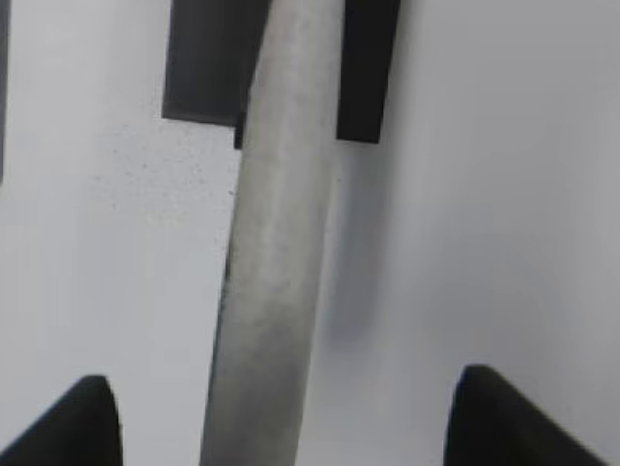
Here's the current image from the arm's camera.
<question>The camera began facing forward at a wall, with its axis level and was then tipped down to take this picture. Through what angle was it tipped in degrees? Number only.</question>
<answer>79</answer>
